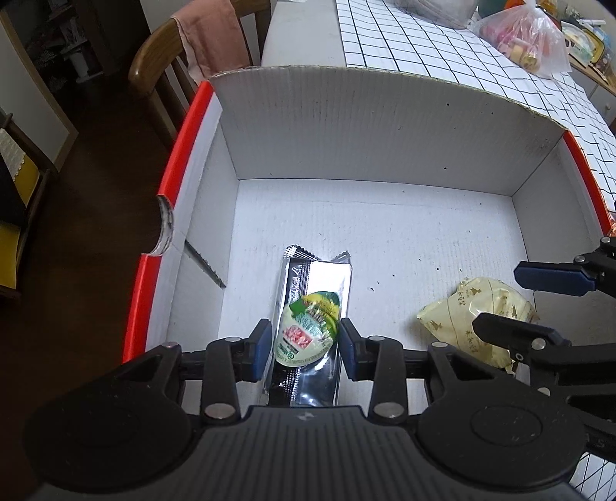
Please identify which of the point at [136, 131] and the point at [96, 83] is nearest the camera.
The point at [136, 131]
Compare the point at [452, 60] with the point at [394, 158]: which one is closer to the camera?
The point at [394, 158]
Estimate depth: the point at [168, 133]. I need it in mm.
Approx. 478 mm
